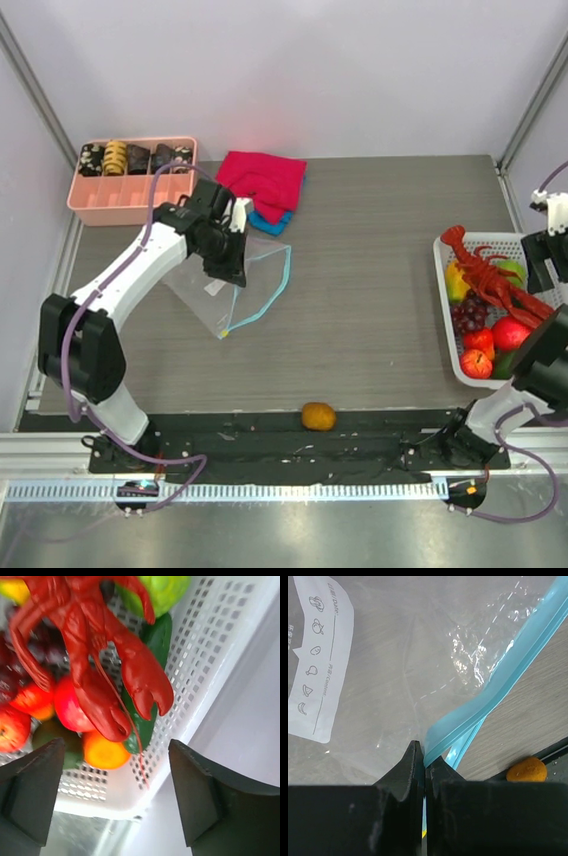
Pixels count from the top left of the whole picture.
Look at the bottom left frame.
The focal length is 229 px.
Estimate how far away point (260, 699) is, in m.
0.32
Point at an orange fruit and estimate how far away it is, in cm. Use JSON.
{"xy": [103, 751], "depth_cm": 29.7}
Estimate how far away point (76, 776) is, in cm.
30.1
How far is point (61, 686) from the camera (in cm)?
26.3
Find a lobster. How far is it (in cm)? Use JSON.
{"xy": [90, 652], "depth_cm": 20.9}
